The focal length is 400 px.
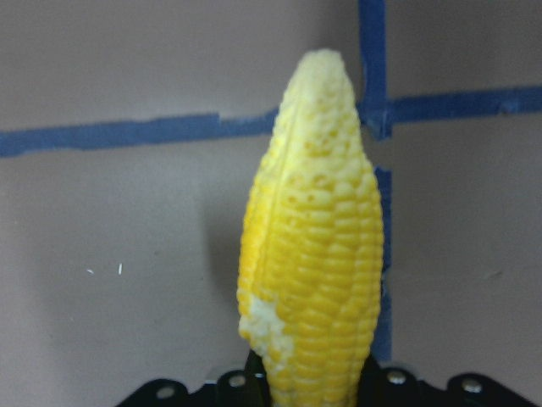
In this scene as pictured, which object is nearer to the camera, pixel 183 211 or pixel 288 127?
pixel 288 127

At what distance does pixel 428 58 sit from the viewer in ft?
0.505

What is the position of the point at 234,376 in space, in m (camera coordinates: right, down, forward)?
(-0.013, 0.051, 0.116)

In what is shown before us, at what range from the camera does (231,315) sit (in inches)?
7.39

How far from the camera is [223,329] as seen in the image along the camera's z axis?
0.623ft

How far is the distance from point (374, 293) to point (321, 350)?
0.023 metres

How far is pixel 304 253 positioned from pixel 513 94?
11.5 centimetres

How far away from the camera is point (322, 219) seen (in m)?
0.110

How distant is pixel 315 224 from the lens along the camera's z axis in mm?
111

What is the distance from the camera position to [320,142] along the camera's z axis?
0.110 meters

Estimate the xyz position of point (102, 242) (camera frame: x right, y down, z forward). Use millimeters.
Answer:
(-78, 18, 177)

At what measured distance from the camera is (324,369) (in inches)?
4.59

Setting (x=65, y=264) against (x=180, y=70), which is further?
(x=65, y=264)

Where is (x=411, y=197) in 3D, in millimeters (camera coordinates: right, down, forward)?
(57, -2, 169)

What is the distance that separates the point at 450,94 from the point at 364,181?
0.074m

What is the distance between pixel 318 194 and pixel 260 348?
1.98 inches

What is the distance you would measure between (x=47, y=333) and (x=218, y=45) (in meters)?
0.155

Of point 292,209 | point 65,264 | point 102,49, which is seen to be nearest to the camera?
point 292,209

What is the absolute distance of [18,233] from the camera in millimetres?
175

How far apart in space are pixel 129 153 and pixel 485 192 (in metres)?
0.152

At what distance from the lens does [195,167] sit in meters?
0.169

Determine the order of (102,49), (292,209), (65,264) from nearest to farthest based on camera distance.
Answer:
(292,209) < (102,49) < (65,264)
